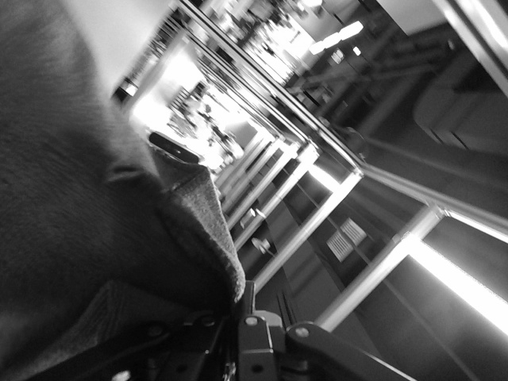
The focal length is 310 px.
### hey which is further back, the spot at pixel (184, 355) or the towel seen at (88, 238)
towel seen at (88, 238)

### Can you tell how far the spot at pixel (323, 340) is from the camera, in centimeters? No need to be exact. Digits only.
10

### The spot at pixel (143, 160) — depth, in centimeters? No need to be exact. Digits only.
13

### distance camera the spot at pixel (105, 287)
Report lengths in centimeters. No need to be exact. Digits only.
12

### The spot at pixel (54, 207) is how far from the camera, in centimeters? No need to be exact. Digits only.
12

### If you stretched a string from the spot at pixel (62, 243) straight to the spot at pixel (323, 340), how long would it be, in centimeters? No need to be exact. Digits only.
10

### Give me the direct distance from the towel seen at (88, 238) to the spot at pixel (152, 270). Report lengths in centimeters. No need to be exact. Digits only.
3

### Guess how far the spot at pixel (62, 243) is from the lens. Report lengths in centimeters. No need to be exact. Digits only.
12

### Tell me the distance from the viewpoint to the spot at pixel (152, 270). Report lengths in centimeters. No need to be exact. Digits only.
12

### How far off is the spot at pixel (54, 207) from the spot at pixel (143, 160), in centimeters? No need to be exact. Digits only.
4

